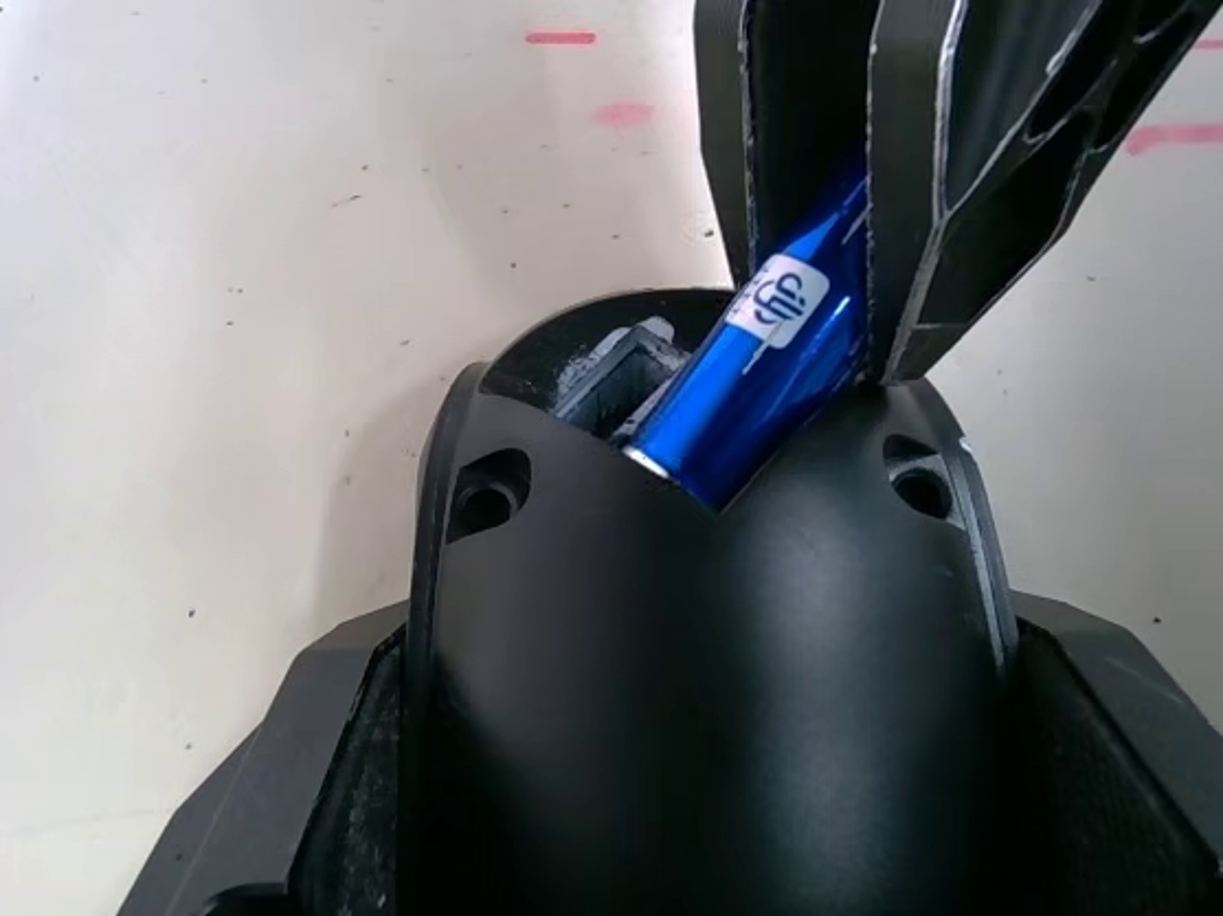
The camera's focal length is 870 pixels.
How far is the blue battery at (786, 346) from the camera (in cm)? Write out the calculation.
Actual size ≈ 1.4 cm
Endpoints: (734, 301), (837, 390)
Apparent size = √((837 - 734)² + (390 - 301)²) = 136 px
Distance from the camera = focal length · actual size / apparent size = 870 · 1.4 / 136 = 9.0 cm
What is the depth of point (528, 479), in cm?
8.6
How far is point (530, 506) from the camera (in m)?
0.081
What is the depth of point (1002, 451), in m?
0.116
